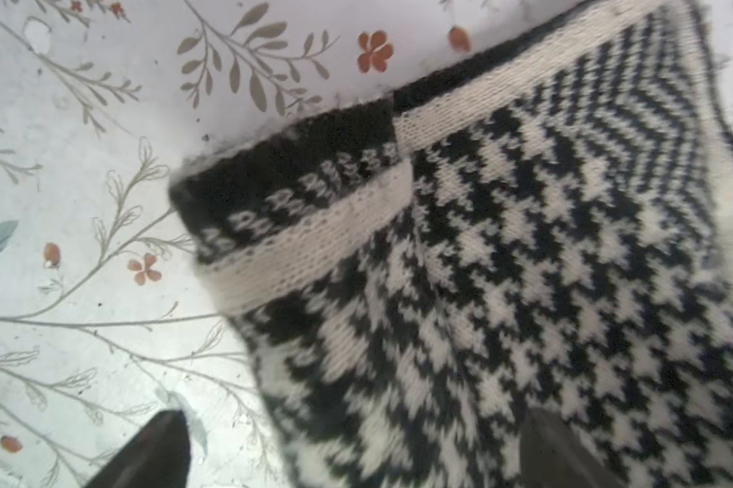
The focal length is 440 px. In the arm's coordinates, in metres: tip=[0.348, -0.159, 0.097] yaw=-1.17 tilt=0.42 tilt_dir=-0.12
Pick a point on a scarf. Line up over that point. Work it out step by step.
Scarf: pixel (549, 270)
Going straight down, the gripper lands at: (342, 369)
Gap right in the picture ≈ 0.108 m
Gap up in the picture ≈ 0.000 m
Picture right, in the arm's axes = (cos(yaw), sin(yaw)) = (cos(-1.17), sin(-1.17)) = (0.390, -0.921)
Picture up, in the arm's axes = (-sin(yaw), cos(yaw)) = (0.921, 0.390)
Move = gap right * picture right + gap up * picture up = 0.108 * (0.390, -0.921) + 0.000 * (0.921, 0.390) = (0.042, -0.099) m
Target = tip + move = (0.348, -0.159) + (0.042, -0.099) = (0.390, -0.258) m
Length of the move = sqrt(0.042^2 + (-0.099)^2) = 0.108 m
Lined up before moving (within 0.02 m)? 0.108 >= 0.02, so no
